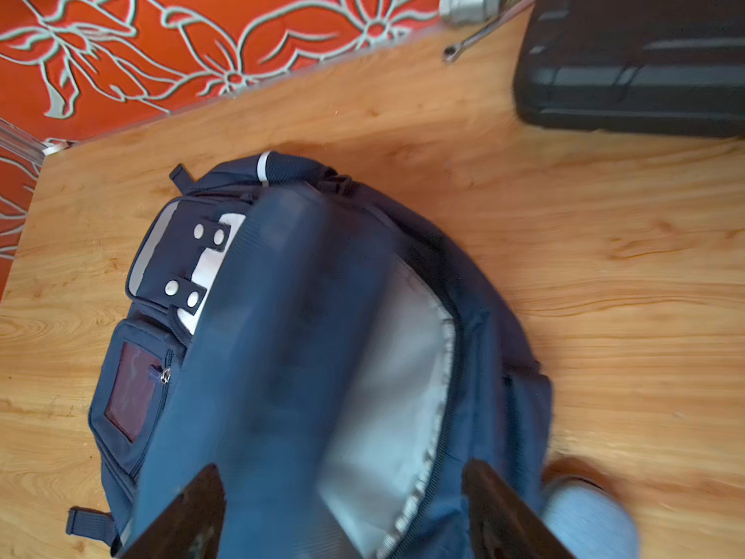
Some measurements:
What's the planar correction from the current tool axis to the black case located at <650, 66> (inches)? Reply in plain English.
To center the black case located at <650, 66> on the tool axis, the gripper moves 9.1 inches right and 4.4 inches up.
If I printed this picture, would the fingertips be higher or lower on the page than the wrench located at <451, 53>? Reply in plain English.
The fingertips are lower in the picture.
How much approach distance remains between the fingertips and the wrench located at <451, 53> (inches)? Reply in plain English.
The forward distance from the fingertips along the gripper's pointing direction to the wrench located at <451, 53> is 15.9 inches.
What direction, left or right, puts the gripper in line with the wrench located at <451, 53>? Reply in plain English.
Compared with the jaws, the wrench located at <451, 53> is off to the right.
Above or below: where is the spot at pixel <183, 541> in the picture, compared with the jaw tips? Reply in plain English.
In the picture, the spot at pixel <183, 541> is below the jaw tips.
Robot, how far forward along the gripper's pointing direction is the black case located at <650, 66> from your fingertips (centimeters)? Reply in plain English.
The approach-axis offset between the TCP and the black case located at <650, 66> is 22.7 centimeters.
